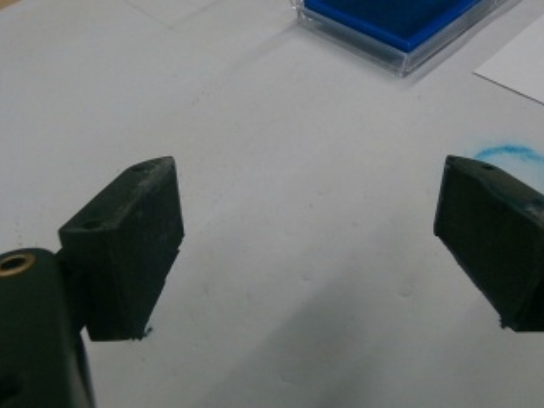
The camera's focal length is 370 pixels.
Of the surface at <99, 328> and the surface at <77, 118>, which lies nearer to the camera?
the surface at <99, 328>
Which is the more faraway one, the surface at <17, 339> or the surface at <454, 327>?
the surface at <454, 327>
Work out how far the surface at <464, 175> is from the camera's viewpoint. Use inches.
3.5 in
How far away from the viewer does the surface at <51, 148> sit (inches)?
8.1 in
